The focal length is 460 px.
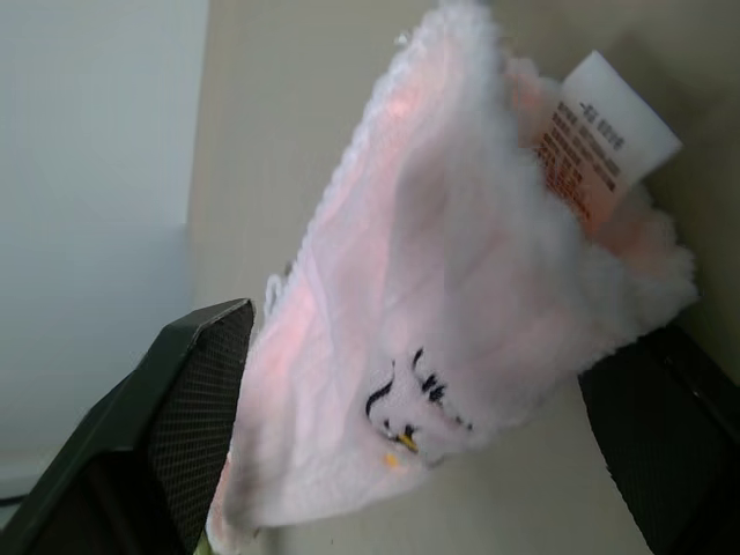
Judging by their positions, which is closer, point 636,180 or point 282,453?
point 636,180

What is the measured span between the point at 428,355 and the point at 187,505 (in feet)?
0.138

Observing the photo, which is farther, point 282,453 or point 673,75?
point 282,453

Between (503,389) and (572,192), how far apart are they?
0.033m

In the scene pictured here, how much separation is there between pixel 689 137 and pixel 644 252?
19mm

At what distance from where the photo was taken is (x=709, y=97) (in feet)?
0.221

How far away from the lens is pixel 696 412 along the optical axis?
0.060 metres

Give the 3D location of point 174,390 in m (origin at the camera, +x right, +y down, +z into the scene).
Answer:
(-0.026, 0.016, 0.062)

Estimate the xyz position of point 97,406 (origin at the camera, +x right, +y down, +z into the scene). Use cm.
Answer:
(-3.7, 1.8, 6.3)

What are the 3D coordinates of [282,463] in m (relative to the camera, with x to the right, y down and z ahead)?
(-0.030, 0.067, 0.162)

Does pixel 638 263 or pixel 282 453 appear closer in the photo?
pixel 638 263

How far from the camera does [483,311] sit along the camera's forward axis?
0.064m

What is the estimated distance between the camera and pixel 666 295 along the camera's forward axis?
6.6 cm

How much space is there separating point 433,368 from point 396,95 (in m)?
0.066

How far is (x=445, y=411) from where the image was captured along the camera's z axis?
67 mm

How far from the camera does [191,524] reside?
6.9 cm

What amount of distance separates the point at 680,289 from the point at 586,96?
3.3 cm

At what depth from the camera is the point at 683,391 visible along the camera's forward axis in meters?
0.062

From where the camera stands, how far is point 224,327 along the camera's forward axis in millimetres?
83

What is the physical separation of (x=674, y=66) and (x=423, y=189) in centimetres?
4.3

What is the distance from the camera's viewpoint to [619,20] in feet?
0.253
